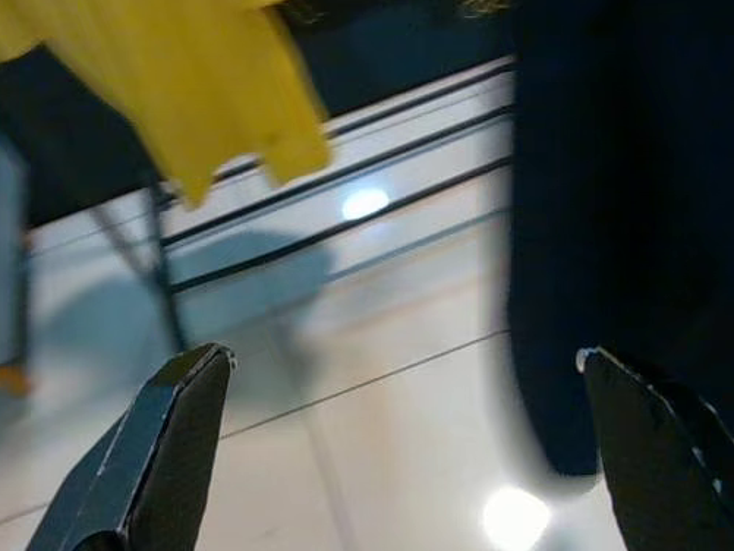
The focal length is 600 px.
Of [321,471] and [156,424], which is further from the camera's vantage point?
[321,471]

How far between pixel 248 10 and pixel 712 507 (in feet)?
1.73

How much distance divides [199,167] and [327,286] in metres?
0.35

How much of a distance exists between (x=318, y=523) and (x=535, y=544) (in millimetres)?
274

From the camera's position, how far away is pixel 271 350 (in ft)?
3.02

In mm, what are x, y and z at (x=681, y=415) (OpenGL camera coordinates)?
(43, -19, -81)

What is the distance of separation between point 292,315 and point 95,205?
342 mm

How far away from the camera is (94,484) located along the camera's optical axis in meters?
0.07

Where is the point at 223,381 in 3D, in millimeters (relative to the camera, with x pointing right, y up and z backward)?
(-27, -20, -109)

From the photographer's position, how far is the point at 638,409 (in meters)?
0.09

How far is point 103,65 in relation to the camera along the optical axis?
1.877 feet

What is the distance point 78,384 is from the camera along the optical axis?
0.94 m

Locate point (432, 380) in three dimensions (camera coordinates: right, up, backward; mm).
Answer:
(94, -150, -849)

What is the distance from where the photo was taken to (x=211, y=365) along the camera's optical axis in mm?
100

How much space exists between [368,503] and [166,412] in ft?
2.45

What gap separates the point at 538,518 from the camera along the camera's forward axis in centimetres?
72.4

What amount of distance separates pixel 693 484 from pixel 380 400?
787mm

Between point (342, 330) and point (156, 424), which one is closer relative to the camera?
point (156, 424)

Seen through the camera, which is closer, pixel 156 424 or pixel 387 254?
pixel 156 424

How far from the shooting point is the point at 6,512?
0.83 metres

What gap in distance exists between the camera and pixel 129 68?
1.855ft
